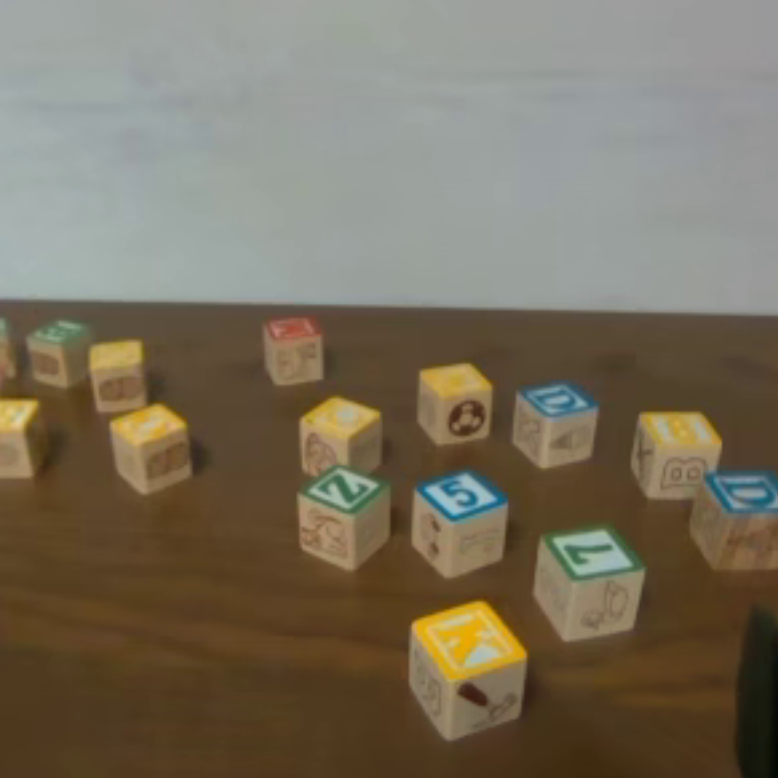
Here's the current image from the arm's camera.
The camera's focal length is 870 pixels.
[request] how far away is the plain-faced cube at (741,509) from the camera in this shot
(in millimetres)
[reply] 353 mm.
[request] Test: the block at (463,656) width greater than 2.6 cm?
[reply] yes
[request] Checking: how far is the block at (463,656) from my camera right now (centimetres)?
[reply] Its depth is about 29.3 cm.
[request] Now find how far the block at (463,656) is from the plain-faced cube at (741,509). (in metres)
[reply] It comes to 0.147 m.
